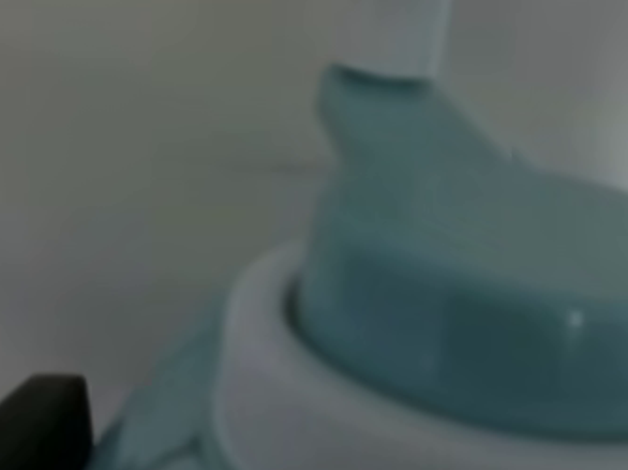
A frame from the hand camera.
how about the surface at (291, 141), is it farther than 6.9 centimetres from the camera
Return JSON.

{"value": true}

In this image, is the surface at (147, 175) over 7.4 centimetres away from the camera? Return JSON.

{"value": true}

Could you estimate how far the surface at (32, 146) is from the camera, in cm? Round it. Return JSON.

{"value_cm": 17}

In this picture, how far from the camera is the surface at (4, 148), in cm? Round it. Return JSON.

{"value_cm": 17}

